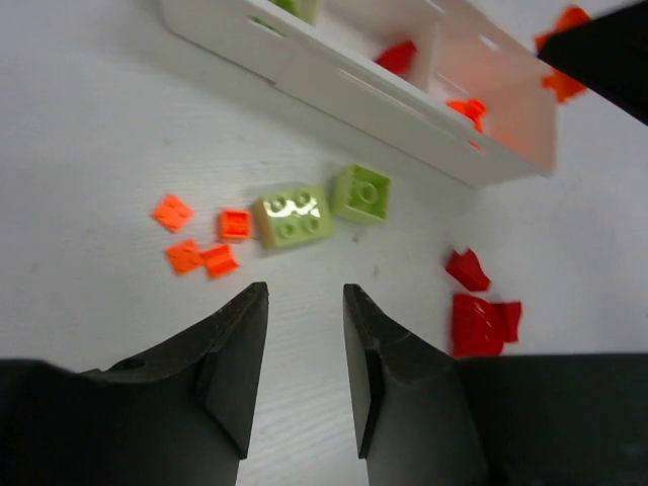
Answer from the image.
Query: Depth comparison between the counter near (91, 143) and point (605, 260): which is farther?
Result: point (605, 260)
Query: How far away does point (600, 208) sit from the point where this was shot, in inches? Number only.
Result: 16.2
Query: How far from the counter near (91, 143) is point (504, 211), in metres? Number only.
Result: 0.311
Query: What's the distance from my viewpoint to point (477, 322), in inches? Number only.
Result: 11.4
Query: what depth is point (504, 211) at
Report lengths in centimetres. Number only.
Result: 34.2
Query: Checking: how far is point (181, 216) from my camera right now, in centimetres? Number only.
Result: 21.9
